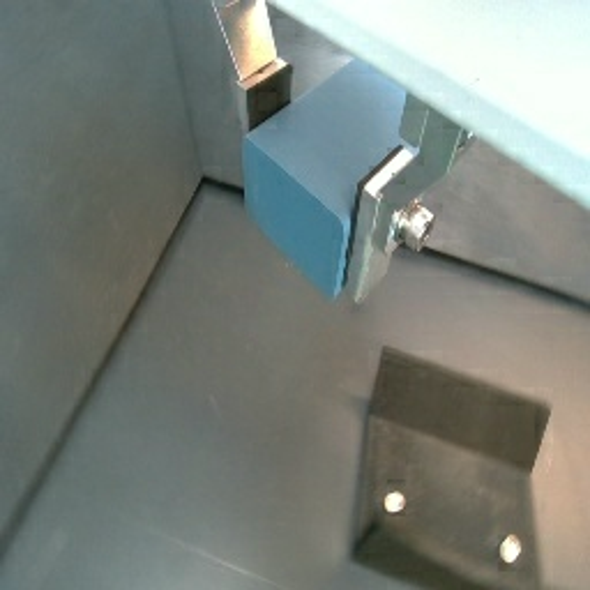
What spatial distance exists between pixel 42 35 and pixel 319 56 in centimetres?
23.6

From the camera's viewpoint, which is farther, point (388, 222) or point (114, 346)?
point (114, 346)

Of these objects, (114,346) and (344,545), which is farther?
(114,346)

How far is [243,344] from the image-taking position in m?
0.302

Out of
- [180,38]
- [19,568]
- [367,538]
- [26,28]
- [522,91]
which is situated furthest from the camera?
[180,38]

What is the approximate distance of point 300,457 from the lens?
0.261 metres

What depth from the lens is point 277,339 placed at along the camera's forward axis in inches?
12.07

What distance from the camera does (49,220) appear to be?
0.263m

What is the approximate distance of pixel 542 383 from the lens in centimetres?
30.2

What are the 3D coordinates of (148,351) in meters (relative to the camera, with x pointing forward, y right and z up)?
(0.294, -0.114, -0.033)

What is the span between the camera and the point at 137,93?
13.19 inches

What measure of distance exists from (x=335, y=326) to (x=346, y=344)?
0.054ft

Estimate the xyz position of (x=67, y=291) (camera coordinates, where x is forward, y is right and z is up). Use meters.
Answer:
(0.266, -0.164, 0.003)

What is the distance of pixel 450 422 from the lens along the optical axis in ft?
0.862

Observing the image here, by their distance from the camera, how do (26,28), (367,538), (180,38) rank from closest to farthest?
(367,538) → (26,28) → (180,38)

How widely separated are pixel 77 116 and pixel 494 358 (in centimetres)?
38.1

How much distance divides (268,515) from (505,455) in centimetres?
17.3

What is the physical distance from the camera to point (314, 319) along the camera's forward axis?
319 mm

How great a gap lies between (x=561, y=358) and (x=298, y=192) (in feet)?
1.022

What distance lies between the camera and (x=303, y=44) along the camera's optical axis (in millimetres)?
358

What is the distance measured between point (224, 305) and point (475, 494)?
0.222 metres

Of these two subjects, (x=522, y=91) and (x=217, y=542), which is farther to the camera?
(x=217, y=542)

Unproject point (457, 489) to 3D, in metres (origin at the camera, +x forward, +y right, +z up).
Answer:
(0.249, 0.118, -0.100)
